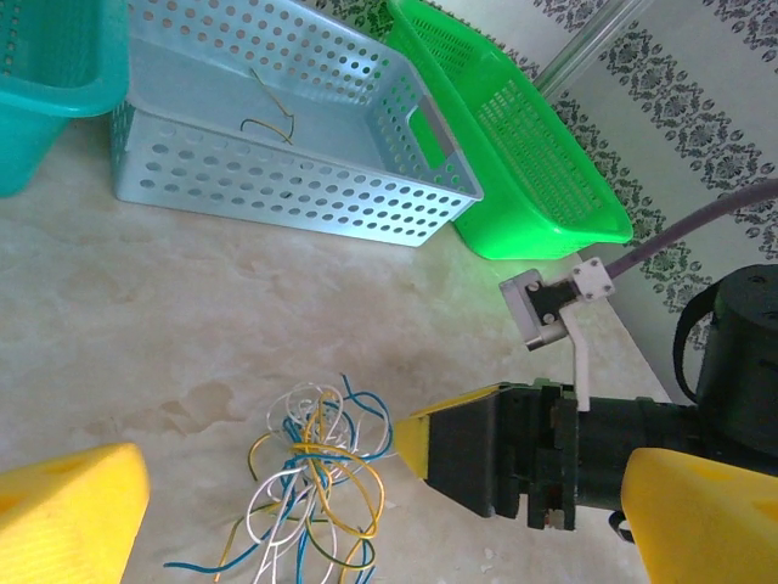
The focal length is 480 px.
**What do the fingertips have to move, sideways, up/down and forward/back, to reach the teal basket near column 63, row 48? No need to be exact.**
Left by 0.19 meters; up by 0.08 meters; forward by 0.24 meters

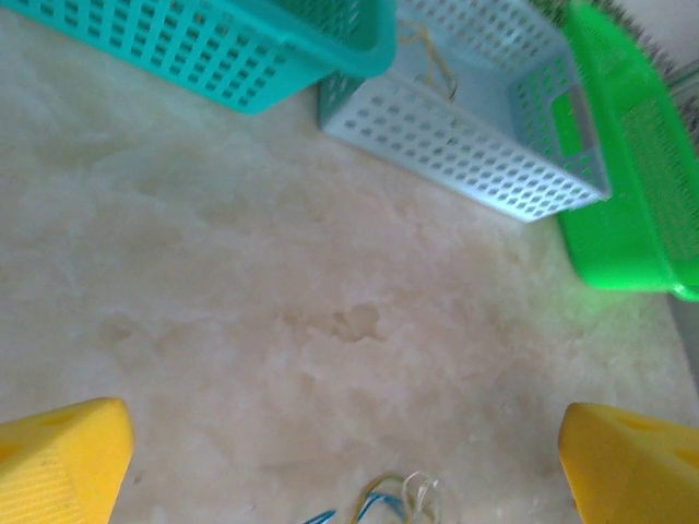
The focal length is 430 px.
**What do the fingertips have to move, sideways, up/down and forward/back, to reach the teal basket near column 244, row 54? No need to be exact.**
Left by 0.05 meters; up by 0.07 meters; forward by 0.18 meters

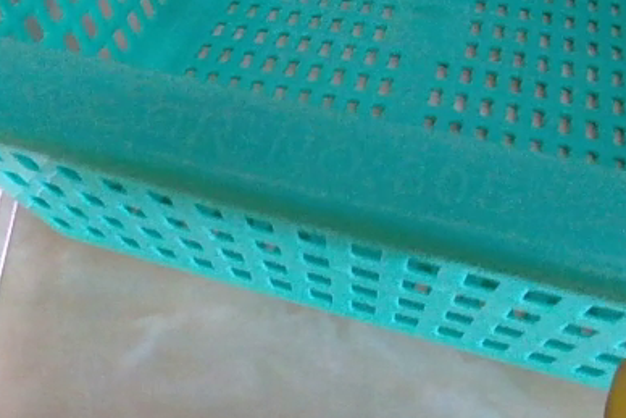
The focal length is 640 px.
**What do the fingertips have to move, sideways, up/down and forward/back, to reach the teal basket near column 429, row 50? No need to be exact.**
Right by 0.05 meters; up by 0.00 meters; forward by 0.17 meters

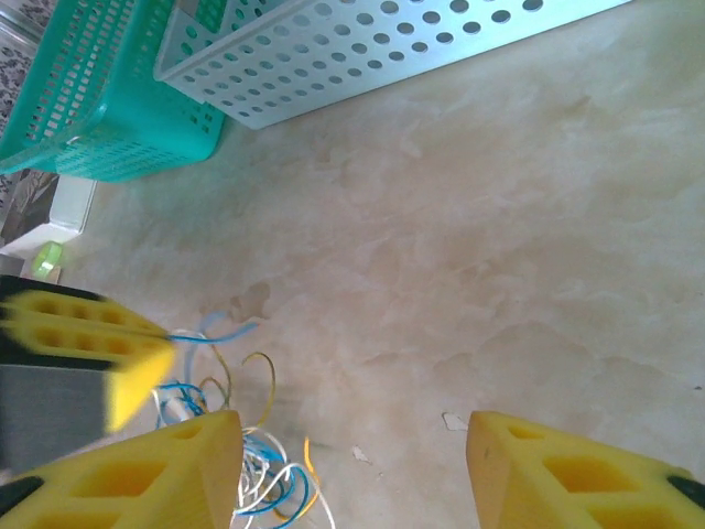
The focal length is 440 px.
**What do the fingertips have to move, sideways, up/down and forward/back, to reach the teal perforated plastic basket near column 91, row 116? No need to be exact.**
Left by 0.17 meters; up by 0.04 meters; forward by 0.23 meters

